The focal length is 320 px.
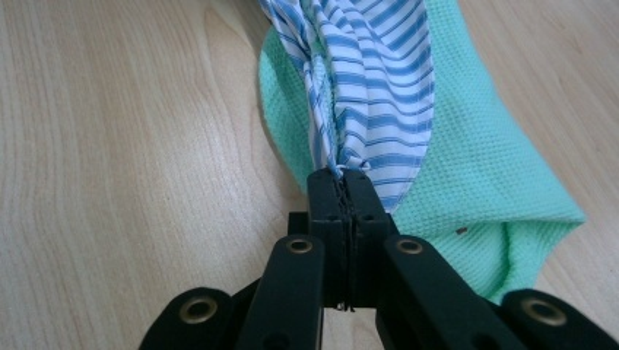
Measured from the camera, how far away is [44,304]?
0.092m

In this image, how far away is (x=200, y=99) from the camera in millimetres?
132

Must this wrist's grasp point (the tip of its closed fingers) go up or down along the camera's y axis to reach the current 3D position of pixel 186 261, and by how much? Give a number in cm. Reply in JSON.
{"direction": "down", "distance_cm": 2.1}

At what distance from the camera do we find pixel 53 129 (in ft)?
0.362

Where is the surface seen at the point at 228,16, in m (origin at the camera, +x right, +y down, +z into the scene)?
(-0.039, -0.077, 0.153)

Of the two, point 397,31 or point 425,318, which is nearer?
point 425,318

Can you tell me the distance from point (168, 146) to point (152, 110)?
0.017 m

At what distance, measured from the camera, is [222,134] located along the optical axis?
129 mm

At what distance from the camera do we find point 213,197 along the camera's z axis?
0.119 metres

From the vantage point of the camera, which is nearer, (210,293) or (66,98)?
(210,293)

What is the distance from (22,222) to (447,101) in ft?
0.576

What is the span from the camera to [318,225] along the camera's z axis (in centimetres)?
7.8

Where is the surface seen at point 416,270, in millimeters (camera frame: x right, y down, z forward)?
(22, 19, 64)

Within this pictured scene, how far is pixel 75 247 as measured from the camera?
0.327 feet

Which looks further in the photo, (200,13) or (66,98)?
(200,13)

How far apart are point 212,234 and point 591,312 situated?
186mm

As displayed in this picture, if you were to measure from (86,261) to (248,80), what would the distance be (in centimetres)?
9.3

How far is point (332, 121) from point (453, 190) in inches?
2.31

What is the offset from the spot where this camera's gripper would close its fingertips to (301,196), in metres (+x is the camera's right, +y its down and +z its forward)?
(-0.012, 0.000, 0.015)

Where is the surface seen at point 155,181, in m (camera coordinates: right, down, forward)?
(-0.055, 0.002, 0.115)

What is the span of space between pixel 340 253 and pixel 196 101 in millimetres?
91

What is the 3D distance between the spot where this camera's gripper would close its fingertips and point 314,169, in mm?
14

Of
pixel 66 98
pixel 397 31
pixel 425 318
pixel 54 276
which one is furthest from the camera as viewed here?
pixel 397 31

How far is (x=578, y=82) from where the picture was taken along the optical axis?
9.19 inches

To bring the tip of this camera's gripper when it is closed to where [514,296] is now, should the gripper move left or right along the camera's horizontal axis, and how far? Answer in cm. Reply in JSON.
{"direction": "right", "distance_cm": 2.9}

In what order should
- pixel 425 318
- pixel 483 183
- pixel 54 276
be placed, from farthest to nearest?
pixel 483 183, pixel 54 276, pixel 425 318

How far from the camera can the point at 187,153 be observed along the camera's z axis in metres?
0.122
